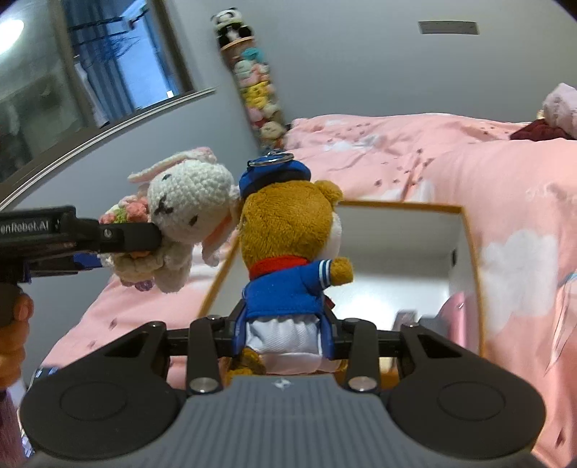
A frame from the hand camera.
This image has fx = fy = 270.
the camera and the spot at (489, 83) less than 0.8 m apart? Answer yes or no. no
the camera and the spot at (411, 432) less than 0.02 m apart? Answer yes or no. no
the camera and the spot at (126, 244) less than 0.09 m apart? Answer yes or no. no
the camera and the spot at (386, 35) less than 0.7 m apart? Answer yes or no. no
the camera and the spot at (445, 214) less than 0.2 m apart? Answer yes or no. no
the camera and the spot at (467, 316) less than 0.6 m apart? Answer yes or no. yes
